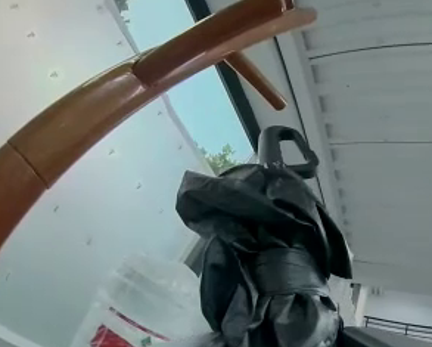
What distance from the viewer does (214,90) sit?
1.49 meters

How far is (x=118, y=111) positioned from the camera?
13.0 cm

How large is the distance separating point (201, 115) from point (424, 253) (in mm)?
2670

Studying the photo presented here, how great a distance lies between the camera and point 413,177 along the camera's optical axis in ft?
4.52

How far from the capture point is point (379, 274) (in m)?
2.23

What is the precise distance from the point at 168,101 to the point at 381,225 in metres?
2.23

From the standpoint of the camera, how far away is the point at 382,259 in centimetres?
210.5

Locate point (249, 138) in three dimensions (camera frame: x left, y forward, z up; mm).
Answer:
(-245, 1692, 269)

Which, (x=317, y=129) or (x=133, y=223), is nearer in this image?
(x=133, y=223)

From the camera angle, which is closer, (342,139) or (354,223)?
(342,139)

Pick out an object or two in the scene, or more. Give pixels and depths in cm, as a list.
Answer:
- umbrella (271, 320): 7.5 cm

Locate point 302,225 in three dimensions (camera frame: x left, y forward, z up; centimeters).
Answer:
(-4.0, 9.5, -2.3)

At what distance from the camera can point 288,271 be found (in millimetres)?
87

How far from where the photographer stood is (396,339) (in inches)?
1.90

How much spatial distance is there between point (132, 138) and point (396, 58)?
156.0 cm

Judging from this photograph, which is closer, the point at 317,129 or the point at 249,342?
the point at 249,342

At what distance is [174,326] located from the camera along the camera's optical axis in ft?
1.47

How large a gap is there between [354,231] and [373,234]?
0.23m
